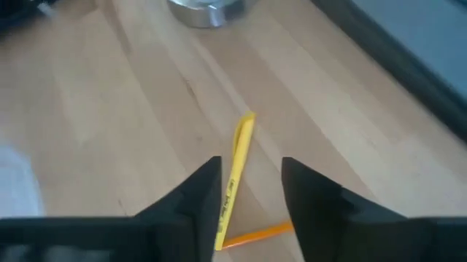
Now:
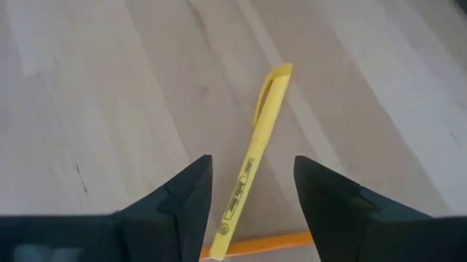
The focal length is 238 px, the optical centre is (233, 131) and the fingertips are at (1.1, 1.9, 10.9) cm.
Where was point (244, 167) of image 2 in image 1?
[228, 185]
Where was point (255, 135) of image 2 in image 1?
[234, 164]
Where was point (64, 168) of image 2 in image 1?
[111, 202]
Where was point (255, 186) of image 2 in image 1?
[237, 198]
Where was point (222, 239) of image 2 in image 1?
[219, 235]
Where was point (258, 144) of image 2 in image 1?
[237, 169]
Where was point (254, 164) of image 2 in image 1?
[235, 183]
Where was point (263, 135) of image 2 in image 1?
[239, 163]
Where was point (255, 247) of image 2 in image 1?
[242, 240]
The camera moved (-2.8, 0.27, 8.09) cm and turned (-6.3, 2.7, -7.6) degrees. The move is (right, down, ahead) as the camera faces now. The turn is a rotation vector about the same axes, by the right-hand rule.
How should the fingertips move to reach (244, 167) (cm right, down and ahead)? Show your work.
Match in image 1: (228, 185)
Lens distortion: small
Corrected for the turn = (228, 185) rotated by (6.3, -2.7, 7.6) degrees = (212, 156)
Shift in x = 212 - 244 = -32 px
Pixels from centre = 212 - 233 = -21 px
Depth = (focal length * move right - pixels from centre * move ahead) / shift = (238 * (-2.8) - (-21) * 8.09) / (-32) = (-666.4 - (-169.89)) / (-32) = -496.51 / (-32) = 15.5 cm
Right of the camera = (x - centre x) * depth / focal length = (244 - 233) * 15.5 / 238 = 0.7 cm
Down from the camera = (y - centre y) * depth / focal length = (167 - 131) * 15.5 / 238 = 2.3 cm
Offset = (right, down, depth) - fingertips = (0.7, 2.3, 15.5) - (1.1, 1.9, 10.9) = (-0.4, 0.4, 4.6) cm
Would the fingertips close on that exact spot? no
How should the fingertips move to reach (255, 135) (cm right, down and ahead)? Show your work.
Match in image 1: (234, 164)
Lens distortion: small
Corrected for the turn = (234, 164) rotated by (6.3, -2.7, 7.6) degrees = (220, 137)
Shift in x = 220 - 255 = -35 px
Pixels from centre = 220 - 233 = -13 px
Depth = (focal length * move right - pixels from centre * move ahead) / shift = (238 * (-2.8) - (-13) * 8.09) / (-35) = (-666.4 - (-105.17)) / (-35) = -561.23 / (-35) = 16.0 cm
Right of the camera = (x - centre x) * depth / focal length = (255 - 233) * 16.0 / 238 = 1.5 cm
Down from the camera = (y - centre y) * depth / focal length = (135 - 131) * 16.0 / 238 = 0.3 cm
Offset = (right, down, depth) - fingertips = (1.5, 0.3, 16.0) - (1.1, 1.9, 10.9) = (0.4, -1.6, 5.1) cm
Would the fingertips close on that exact spot? no
